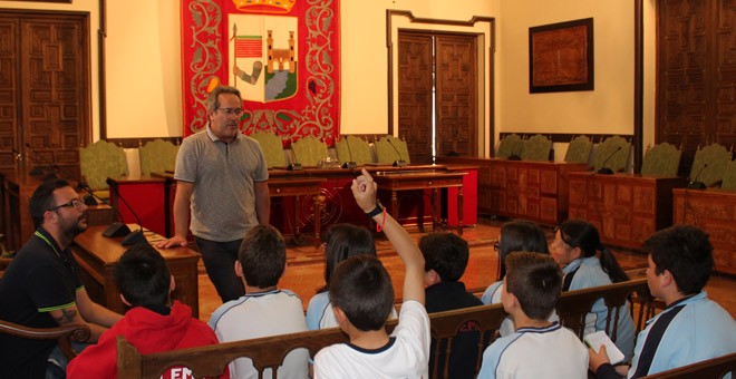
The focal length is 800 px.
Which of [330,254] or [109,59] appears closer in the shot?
[330,254]

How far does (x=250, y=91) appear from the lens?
1037 cm

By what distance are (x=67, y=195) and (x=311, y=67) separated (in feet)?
24.7

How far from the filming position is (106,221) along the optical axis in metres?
5.26

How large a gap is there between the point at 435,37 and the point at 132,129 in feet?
15.2

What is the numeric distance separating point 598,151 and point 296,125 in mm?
3944

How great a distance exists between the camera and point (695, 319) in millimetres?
2545

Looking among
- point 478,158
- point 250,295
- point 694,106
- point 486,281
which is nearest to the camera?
point 250,295

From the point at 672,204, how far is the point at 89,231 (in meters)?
5.87

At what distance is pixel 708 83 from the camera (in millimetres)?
9070

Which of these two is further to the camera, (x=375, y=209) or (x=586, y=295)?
(x=586, y=295)

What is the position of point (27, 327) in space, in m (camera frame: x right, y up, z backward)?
(-1.25, -0.51, -2.94)

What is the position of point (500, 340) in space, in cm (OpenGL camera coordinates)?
(38, -44, -233)

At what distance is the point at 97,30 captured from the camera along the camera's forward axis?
959cm

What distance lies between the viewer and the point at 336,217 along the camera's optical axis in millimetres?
9594

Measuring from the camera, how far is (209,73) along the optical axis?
10.1m

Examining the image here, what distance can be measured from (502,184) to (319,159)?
2521 millimetres

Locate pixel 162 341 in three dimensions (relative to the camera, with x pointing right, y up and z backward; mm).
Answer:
(-620, -459, -2414)

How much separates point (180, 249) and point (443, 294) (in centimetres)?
164

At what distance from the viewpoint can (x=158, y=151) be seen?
9.70 meters

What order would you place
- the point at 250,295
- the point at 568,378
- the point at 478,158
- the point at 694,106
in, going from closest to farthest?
1. the point at 568,378
2. the point at 250,295
3. the point at 694,106
4. the point at 478,158

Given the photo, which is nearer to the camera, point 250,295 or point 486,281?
point 250,295

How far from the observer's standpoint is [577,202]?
9414 mm
